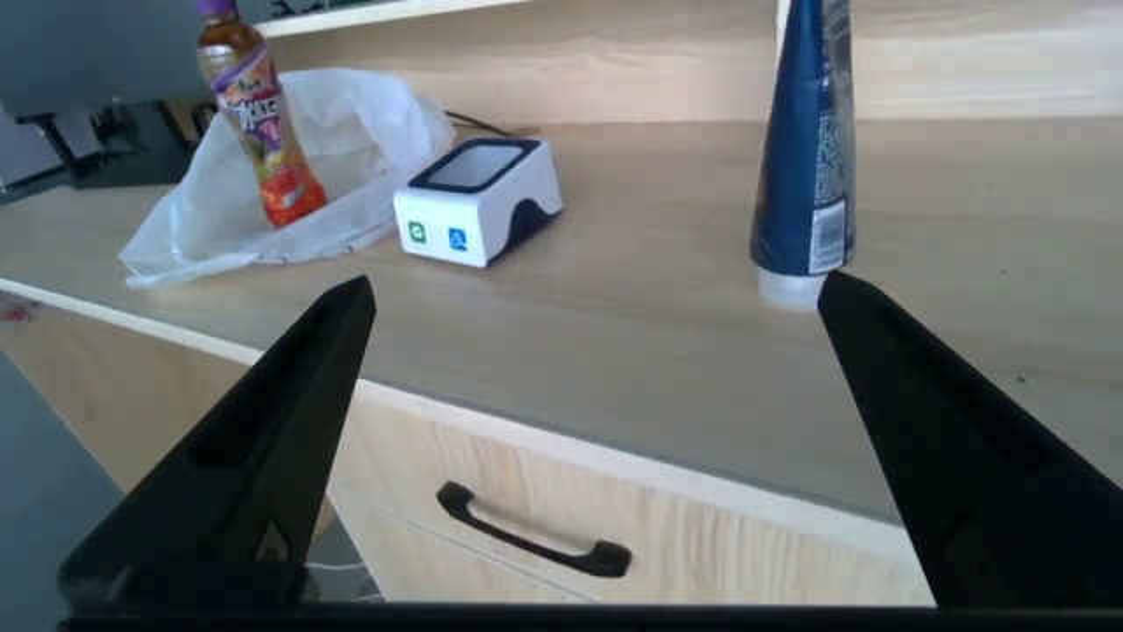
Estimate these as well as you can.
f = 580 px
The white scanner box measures 144 mm across.
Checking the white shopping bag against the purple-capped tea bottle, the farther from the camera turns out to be the white shopping bag.
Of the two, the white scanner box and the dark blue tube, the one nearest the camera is the dark blue tube.
